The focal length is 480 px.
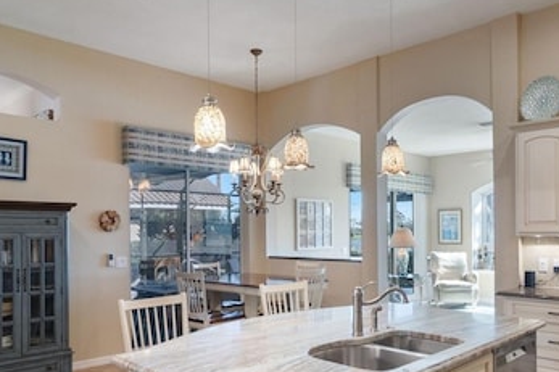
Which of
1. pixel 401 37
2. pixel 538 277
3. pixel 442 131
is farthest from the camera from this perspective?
pixel 442 131

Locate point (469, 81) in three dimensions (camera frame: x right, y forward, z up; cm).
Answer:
(181, 468, 97)

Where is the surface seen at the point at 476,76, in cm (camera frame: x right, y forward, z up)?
(185, 464, 101)

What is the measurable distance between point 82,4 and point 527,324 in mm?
4173

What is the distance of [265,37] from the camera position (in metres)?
5.01

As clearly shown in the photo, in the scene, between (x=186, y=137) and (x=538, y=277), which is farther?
(x=186, y=137)

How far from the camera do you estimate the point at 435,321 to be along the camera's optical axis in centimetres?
257

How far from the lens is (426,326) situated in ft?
8.01

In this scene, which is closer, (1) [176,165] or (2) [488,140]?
(1) [176,165]

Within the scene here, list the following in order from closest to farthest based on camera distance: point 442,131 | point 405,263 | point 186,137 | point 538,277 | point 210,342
point 210,342 < point 538,277 < point 186,137 < point 442,131 < point 405,263

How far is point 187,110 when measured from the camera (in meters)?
6.05

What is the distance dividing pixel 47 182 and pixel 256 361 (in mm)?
3858

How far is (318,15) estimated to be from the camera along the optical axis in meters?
4.51

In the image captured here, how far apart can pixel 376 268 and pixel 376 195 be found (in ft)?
2.65

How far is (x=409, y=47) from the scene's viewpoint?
17.1 feet

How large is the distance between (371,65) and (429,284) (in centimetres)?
539

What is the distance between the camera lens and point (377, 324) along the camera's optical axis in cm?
246

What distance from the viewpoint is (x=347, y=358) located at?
2172mm

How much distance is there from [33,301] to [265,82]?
3.77 m

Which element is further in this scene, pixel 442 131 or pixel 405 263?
pixel 405 263

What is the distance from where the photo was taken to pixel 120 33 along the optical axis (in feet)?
16.2

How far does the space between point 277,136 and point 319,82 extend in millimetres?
914

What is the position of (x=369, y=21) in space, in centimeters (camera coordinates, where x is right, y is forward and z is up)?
(84, 463, 148)
